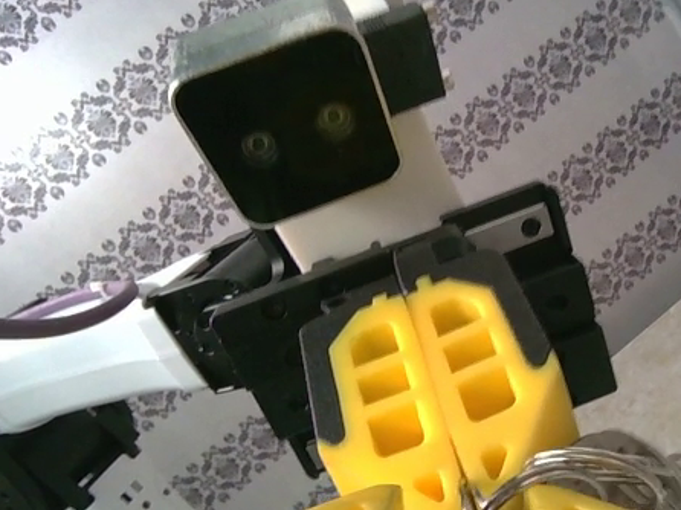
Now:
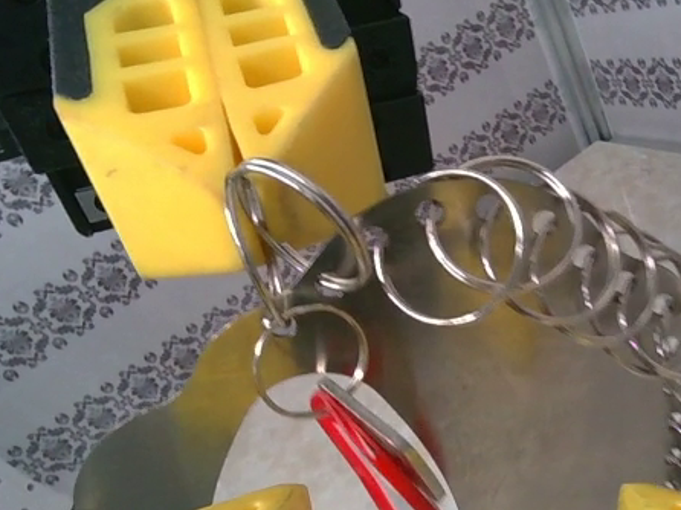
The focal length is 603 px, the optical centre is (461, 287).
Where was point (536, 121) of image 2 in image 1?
out of view
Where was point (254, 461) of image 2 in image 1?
out of view
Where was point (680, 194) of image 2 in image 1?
out of view
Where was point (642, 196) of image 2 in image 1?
out of view
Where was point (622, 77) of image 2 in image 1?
out of view
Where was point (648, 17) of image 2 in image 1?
out of view
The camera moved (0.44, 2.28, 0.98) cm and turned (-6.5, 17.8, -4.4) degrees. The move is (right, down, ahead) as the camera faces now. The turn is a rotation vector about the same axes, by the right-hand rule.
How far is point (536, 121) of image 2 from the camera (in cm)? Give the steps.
In image 1: out of view, so can't triangulate
Estimated depth ~ 89.2 cm
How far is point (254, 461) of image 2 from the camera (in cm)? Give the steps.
In image 1: out of view, so can't triangulate
Estimated depth ~ 64.3 cm
